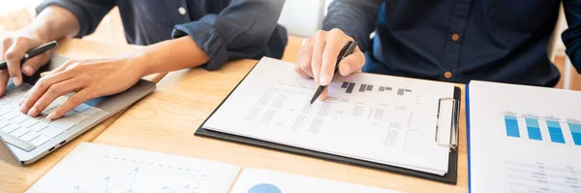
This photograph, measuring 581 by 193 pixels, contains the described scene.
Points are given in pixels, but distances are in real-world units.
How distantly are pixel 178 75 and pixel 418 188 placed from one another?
50 centimetres

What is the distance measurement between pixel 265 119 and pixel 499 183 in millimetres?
312

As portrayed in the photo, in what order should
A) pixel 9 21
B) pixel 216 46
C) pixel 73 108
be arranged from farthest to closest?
1. pixel 9 21
2. pixel 216 46
3. pixel 73 108

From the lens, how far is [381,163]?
1.83 ft

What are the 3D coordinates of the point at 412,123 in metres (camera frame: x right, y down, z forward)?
(0.17, 0.04, 0.63)

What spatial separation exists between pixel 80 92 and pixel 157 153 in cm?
20

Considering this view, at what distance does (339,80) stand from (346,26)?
229mm

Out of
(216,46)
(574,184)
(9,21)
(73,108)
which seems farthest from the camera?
(9,21)

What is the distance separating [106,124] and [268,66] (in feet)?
1.01

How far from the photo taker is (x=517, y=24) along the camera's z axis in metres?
0.98

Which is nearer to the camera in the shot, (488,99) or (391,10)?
(488,99)

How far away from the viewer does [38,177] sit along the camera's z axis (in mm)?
551

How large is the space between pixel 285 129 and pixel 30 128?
360 millimetres

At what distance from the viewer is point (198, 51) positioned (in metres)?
0.85

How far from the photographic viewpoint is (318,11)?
2.15 m

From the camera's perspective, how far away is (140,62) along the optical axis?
2.59ft

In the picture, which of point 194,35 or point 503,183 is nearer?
point 503,183

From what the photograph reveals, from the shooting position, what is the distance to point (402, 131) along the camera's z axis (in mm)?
614

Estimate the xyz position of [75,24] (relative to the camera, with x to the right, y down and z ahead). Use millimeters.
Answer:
(-523, -174, 1094)

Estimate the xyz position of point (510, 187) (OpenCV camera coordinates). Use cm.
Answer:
(25, 10, 50)

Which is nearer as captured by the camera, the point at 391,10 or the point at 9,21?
the point at 391,10

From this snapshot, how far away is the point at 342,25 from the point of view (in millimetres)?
959

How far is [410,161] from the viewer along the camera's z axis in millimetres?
552
